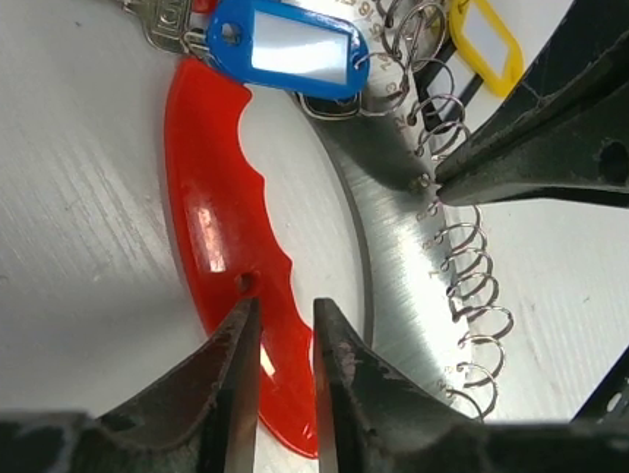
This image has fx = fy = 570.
1. For point [471, 472] and the red plastic handle seen at [206, 201], whose distance to the camera is larger?
The red plastic handle seen at [206, 201].
2. What is the depth value of point [490, 54]?
20.6 cm.
3. Find the depth of point [95, 415].
13.5 cm.
